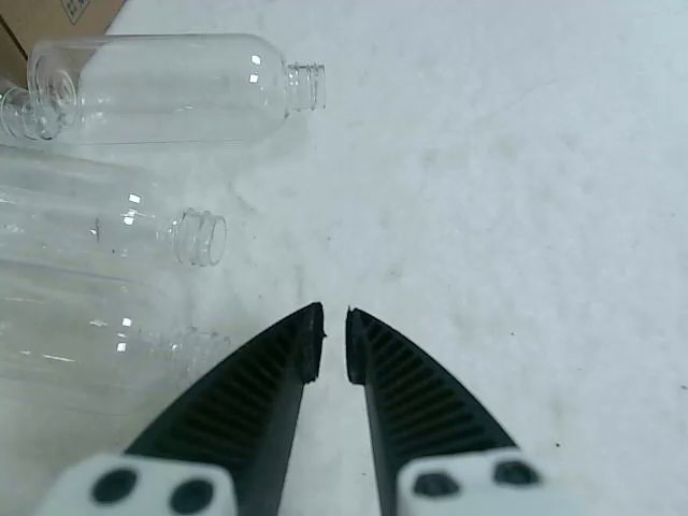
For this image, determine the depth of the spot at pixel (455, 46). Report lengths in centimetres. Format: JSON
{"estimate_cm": 25.3}

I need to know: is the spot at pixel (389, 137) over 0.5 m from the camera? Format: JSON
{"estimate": false}

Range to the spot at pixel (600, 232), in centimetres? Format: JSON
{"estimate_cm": 20.4}

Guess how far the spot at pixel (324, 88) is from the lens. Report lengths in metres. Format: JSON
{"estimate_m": 0.233}

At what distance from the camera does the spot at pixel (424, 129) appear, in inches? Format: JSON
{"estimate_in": 8.9}

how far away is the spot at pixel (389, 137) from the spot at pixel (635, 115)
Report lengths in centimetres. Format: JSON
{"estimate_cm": 12.3}

